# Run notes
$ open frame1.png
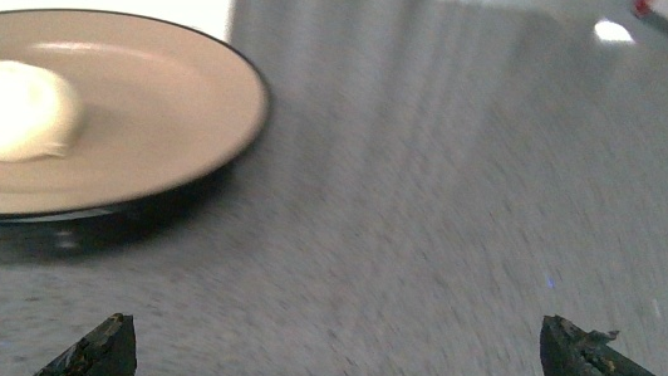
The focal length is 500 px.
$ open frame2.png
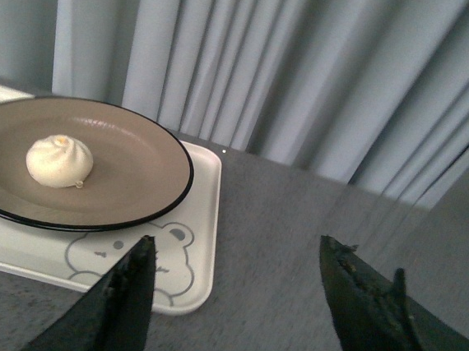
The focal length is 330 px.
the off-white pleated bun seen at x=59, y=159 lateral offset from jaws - Left: 6 inches.
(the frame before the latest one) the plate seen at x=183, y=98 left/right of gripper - Left.
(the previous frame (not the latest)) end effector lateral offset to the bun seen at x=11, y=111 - Left: 5 inches.
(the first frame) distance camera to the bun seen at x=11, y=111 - 9 inches.
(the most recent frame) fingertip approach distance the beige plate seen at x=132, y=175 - 9 inches.
